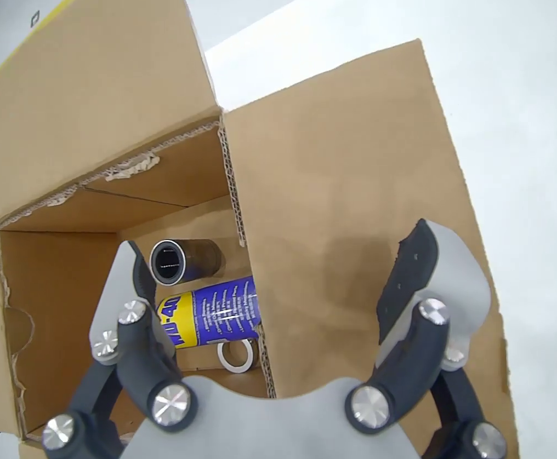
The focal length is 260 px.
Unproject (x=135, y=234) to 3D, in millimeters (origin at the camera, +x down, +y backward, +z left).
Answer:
(8, -397, 218)

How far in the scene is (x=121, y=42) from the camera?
6.79 inches

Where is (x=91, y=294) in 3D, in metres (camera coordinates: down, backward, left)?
(0.090, -0.355, 0.257)

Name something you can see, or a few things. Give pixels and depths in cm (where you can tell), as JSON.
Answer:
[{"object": "white tape ring", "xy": [237, 355]}, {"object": "dark cylinder", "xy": [181, 260], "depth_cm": 28.3}]

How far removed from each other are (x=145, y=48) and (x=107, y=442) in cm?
21.0

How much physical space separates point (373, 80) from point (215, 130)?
10.7 centimetres

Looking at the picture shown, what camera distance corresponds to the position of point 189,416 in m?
0.06

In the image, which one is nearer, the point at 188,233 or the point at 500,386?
the point at 500,386

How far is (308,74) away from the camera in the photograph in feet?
1.05

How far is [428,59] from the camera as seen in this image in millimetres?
271

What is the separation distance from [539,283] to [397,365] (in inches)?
10.83

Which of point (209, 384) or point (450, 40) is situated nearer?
point (209, 384)

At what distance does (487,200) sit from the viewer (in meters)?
0.25

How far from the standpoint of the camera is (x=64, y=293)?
324 millimetres

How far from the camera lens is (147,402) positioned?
0.201 feet

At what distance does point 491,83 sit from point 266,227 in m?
0.28

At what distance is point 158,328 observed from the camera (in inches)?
3.32

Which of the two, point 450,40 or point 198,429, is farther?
point 450,40
